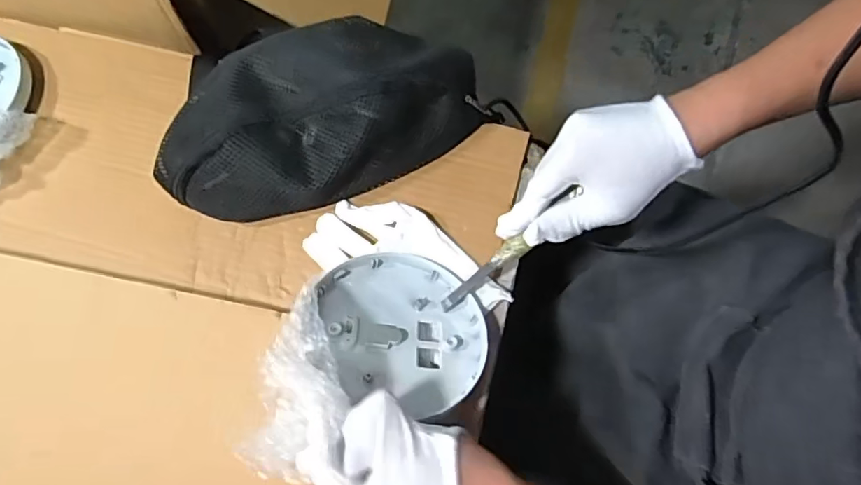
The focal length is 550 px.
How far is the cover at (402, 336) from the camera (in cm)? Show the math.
Edge pixels: (318, 312), (486, 312)
True size ≈ 12.7 cm
Size in pixels = 486 − 318 = 168 px
Depth = focal length × true size / size in pixels = 550 × 12.7 / 168 = 41.6 cm
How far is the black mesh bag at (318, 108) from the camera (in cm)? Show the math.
Edge pixels: (154, 171), (474, 63)
True size ≈ 28.9 cm
Size in pixels = √((474 − 154)² + (171 − 63)²) = 338 px
Depth = focal length × true size / size in pixels = 550 × 28.9 / 338 = 47.0 cm
